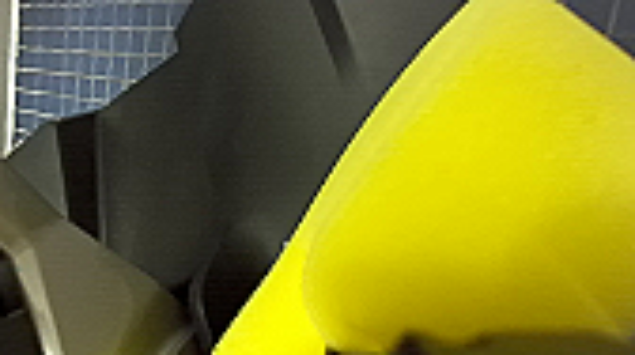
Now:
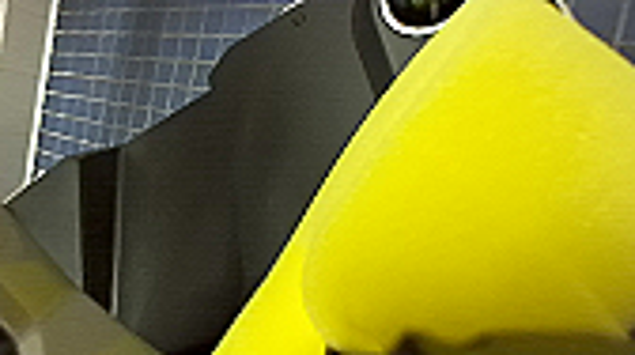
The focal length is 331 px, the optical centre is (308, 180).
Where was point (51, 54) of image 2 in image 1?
[18, 29]
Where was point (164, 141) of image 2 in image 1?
[138, 105]
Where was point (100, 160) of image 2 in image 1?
[75, 126]
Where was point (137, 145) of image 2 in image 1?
[112, 111]
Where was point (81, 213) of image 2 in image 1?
[63, 176]
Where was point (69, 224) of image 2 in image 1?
[53, 187]
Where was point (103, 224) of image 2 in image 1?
[86, 186]
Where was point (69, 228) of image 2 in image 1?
[54, 191]
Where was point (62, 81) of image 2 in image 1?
[32, 56]
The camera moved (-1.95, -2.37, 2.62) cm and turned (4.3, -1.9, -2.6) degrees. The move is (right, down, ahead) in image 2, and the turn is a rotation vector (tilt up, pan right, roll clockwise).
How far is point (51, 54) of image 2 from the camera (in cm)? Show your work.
Match in image 1: (18, 29)
Lens distortion: small
Corrected for the turn = (18, 29) rotated by (-4.3, 1.9, 2.6) degrees = (52, 50)
Disparity in y = 50 - 54 = -4 px, too small to triangulate
Depth: about 88.0 cm
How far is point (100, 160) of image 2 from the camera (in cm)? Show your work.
Match in image 1: (75, 126)
Lens distortion: small
Corrected for the turn = (75, 126) rotated by (-4.3, 1.9, 2.6) degrees = (95, 142)
Disparity in y = 142 - 160 = -18 px
Pixels from centre = 142 - 180 = -38 px
Depth = (focal length * move down - pixels from centre * move ahead) / disparity = (331 * (-2.37) - (-38) * 2.62) / (-18) = (-784.47 - (-99.56)) / (-18) = -684.91 / (-18) = 38.1 cm
